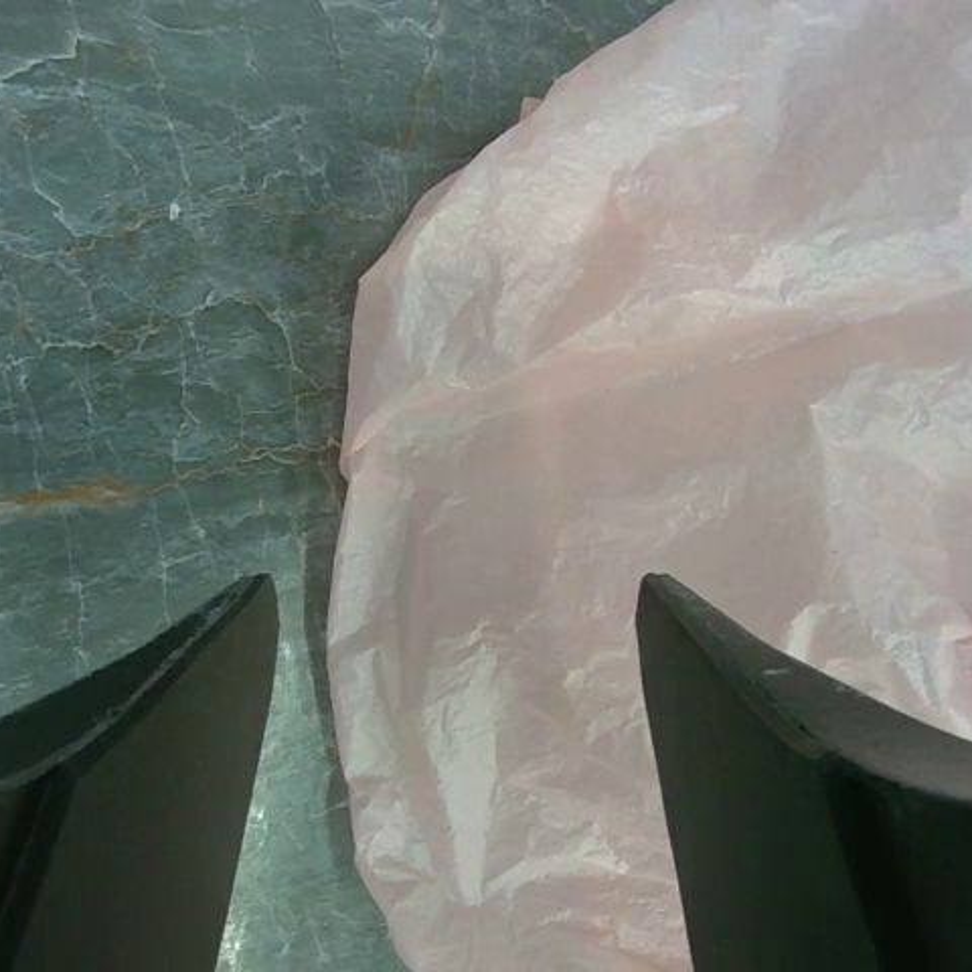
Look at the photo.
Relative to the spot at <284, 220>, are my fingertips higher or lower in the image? lower
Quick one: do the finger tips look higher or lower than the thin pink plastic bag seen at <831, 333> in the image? lower
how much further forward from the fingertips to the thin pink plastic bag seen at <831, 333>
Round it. about 0.06 m
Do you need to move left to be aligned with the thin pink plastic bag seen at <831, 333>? nope
